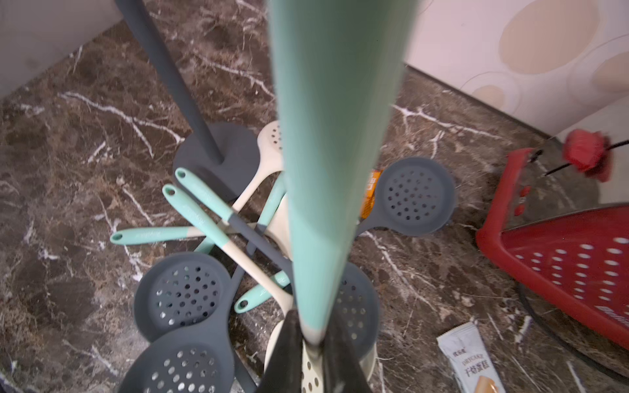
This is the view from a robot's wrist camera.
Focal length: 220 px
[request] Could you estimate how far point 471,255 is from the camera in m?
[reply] Point 471,255 has a depth from the camera of 0.309 m.
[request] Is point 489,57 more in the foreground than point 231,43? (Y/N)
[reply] Y
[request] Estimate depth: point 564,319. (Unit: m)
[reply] The image puts point 564,319 at a depth of 0.282 m.
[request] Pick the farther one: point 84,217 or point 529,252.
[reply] Comparing point 529,252 and point 84,217, the more distant object is point 84,217.
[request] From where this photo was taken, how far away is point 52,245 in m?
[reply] The camera sees point 52,245 at a depth of 0.305 m.
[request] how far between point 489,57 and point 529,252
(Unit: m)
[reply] In the real scene, point 489,57 and point 529,252 are separated by 0.320 m, point to point.
